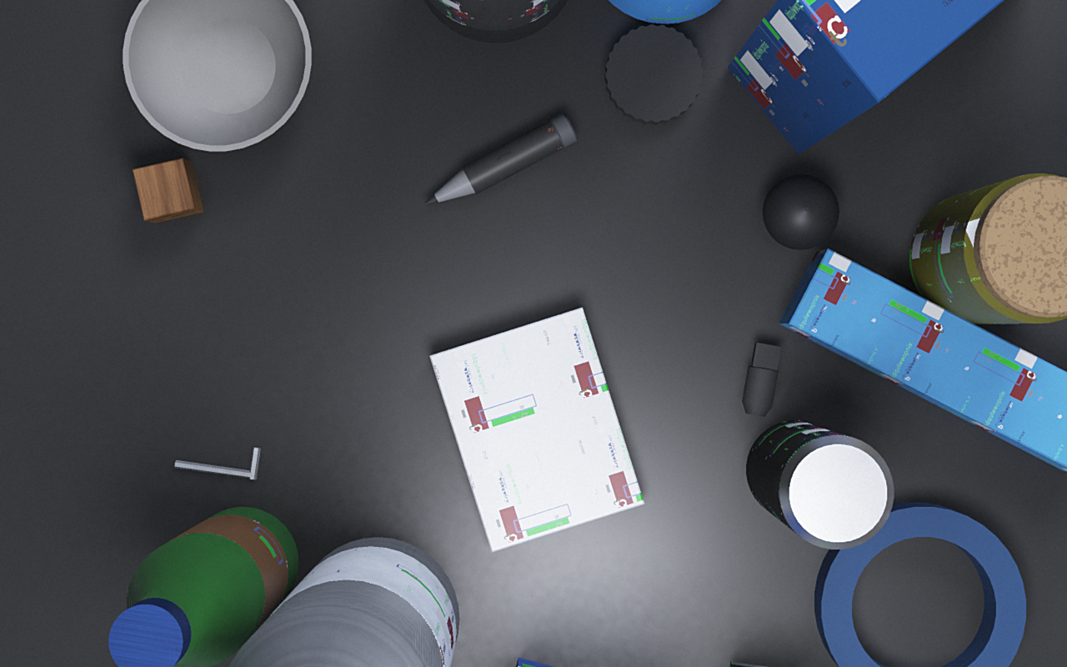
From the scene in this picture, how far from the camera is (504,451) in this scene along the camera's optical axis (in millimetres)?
900

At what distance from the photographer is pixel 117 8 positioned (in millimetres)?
921

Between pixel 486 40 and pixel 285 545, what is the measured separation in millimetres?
287

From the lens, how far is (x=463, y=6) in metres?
0.827

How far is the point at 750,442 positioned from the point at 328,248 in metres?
0.250

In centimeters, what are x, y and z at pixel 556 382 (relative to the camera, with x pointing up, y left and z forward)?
(-2.6, -1.2, 90.0)

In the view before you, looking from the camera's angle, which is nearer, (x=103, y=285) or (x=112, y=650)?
(x=112, y=650)

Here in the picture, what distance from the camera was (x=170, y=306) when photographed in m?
0.922

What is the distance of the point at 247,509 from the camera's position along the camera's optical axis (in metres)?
0.914

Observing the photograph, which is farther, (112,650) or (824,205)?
(824,205)

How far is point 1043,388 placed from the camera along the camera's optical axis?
0.883 meters

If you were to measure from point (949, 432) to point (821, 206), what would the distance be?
0.479ft

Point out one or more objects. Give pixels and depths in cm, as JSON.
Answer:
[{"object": "jar", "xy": [997, 252], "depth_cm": 78.0}, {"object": "plug", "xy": [761, 379], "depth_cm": 90.7}]

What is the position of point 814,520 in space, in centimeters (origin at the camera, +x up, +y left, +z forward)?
(-8.6, -12.9, 78.8)

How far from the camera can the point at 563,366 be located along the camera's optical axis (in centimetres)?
90.0

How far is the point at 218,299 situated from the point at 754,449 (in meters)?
0.297

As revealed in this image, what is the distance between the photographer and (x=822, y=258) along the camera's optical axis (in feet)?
2.904
